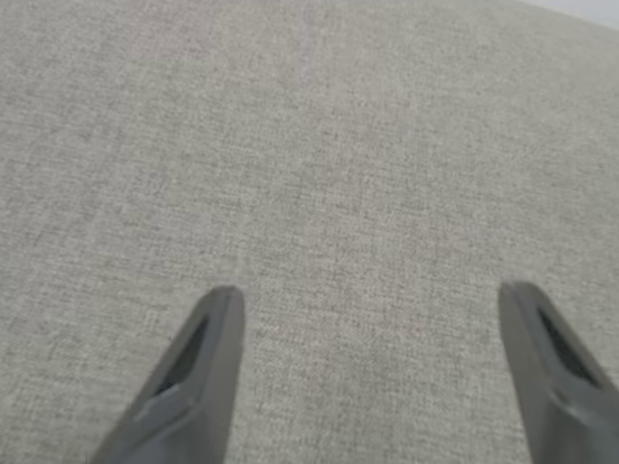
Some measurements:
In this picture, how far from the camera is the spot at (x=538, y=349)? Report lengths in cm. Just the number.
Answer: 8.4
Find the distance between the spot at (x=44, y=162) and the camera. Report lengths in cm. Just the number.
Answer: 19.4
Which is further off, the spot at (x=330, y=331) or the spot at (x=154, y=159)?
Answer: spot at (x=154, y=159)
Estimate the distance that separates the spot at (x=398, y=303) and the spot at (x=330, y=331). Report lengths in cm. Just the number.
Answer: 2.2
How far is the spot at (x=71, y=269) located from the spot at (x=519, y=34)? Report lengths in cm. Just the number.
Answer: 24.8
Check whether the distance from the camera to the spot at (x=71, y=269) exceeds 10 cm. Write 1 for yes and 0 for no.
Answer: 1
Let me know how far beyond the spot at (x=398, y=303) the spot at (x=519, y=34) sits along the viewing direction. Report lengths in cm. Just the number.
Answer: 13.9
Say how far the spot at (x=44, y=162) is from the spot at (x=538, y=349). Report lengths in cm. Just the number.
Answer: 15.7
